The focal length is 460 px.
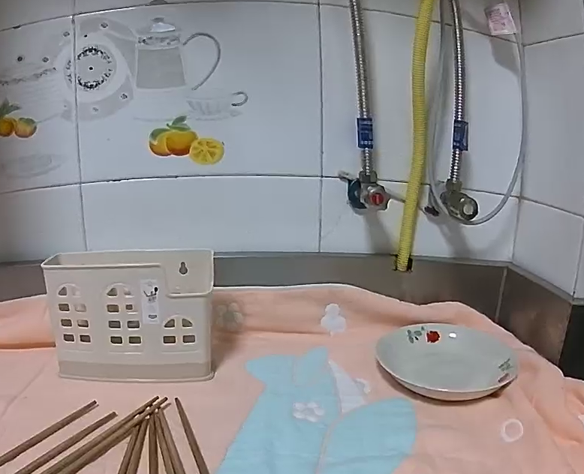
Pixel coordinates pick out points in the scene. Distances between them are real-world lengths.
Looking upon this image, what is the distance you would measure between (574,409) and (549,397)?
3.5cm

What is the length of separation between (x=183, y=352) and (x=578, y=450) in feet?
1.485

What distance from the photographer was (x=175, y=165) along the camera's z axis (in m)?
0.616

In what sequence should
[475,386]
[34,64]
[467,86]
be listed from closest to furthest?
[475,386]
[34,64]
[467,86]

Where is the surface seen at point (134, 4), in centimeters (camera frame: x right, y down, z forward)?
(-19.5, -33.8, 56.2)

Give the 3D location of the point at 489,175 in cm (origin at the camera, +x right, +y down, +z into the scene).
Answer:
(30.5, -10.9, 67.1)

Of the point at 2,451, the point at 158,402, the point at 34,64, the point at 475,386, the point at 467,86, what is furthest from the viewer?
the point at 467,86

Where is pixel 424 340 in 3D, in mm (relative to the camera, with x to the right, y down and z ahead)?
(187, 135, 616)

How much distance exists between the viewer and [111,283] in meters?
0.474

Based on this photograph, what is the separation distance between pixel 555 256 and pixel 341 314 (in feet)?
1.102

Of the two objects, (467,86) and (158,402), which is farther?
(467,86)

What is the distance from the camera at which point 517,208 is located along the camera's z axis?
69.1cm

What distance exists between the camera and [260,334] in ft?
2.080

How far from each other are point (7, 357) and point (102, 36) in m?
0.469

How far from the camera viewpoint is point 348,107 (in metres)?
0.633

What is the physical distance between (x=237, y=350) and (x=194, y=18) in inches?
18.16

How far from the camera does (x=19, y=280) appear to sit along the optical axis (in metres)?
0.584

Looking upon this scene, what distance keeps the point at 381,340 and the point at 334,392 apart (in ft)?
0.372

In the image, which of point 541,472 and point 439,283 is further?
point 439,283

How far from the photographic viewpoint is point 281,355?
23.38 inches

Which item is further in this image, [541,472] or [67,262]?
[67,262]

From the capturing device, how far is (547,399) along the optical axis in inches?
17.01

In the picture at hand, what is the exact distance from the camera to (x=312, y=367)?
0.567 m
